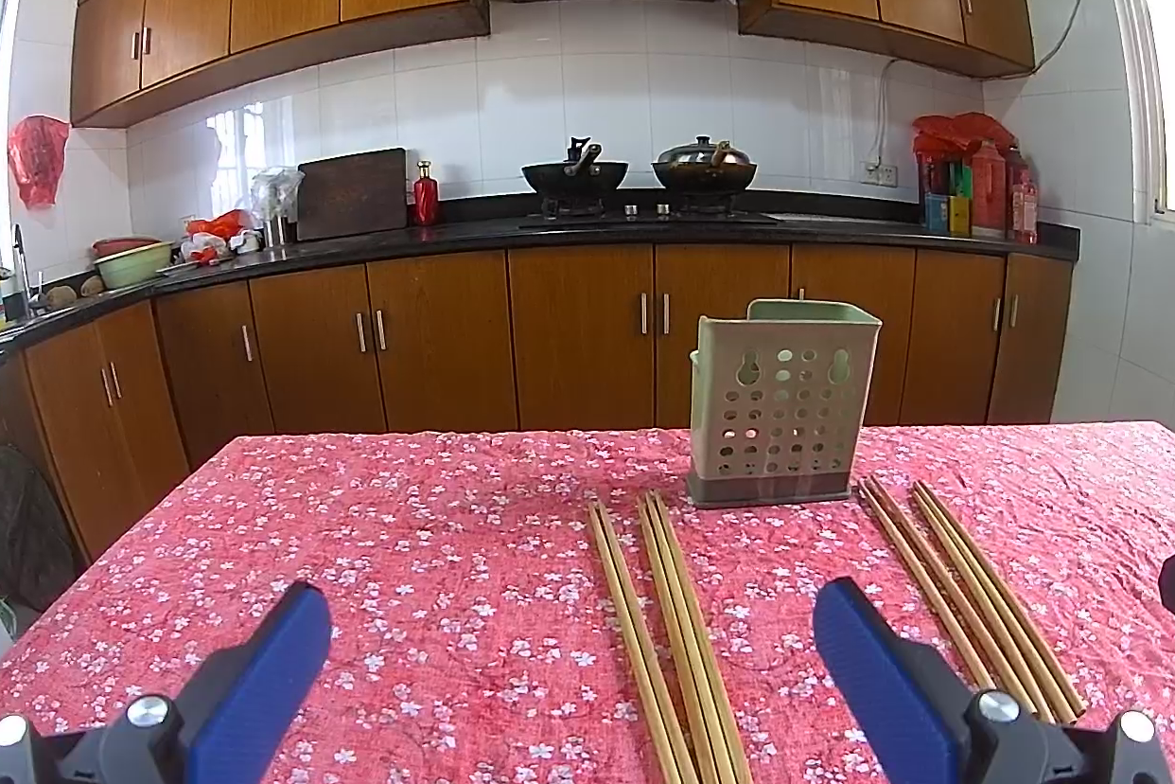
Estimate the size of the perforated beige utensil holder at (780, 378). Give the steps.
True span ≈ 15.8 cm
Edges: (782, 502), (787, 299)
Span in pixels = sqrt((787 - 782)^2 + (502 - 299)^2) = 203 px
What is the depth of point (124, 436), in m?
1.324
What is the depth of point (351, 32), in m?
1.451
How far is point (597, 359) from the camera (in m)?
1.580
